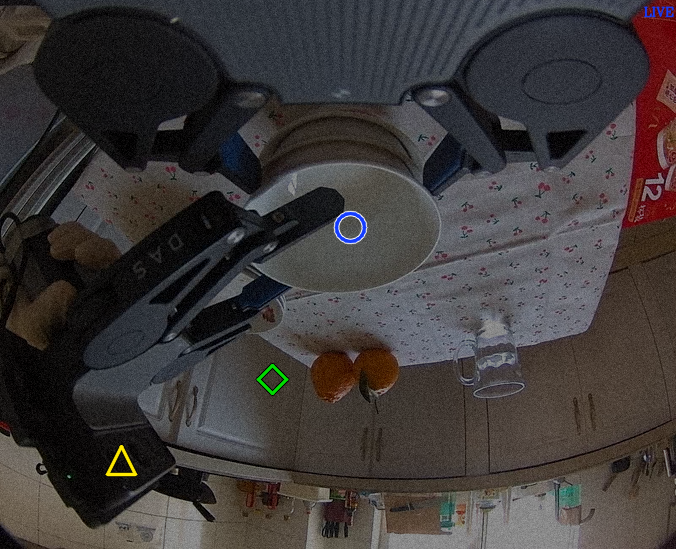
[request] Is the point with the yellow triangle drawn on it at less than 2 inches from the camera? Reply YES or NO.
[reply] NO
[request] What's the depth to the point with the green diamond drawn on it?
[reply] about 50.1 inches
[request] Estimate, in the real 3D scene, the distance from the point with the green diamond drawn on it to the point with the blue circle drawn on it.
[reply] about 48.2 inches
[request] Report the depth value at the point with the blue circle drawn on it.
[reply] about 8.2 inches
